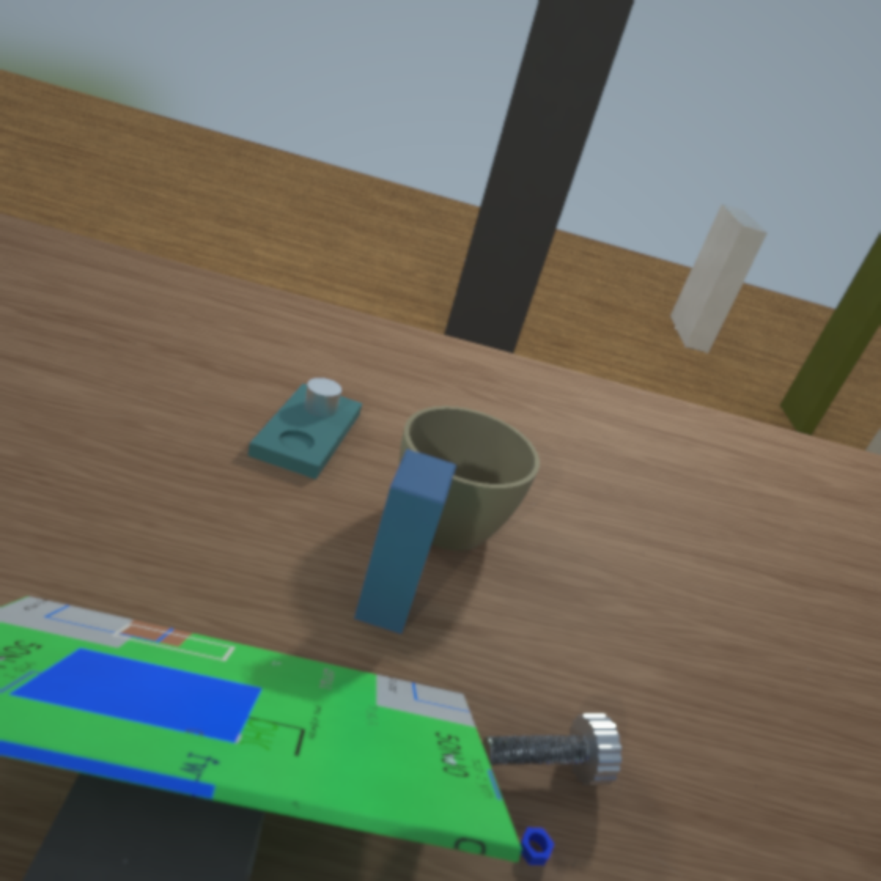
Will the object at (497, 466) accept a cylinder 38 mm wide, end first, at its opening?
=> Yes
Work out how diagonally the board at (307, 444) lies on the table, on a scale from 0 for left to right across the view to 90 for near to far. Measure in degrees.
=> 78
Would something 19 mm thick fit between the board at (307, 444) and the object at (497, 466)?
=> Yes
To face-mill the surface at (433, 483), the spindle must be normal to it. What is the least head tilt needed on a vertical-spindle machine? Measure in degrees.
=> 0
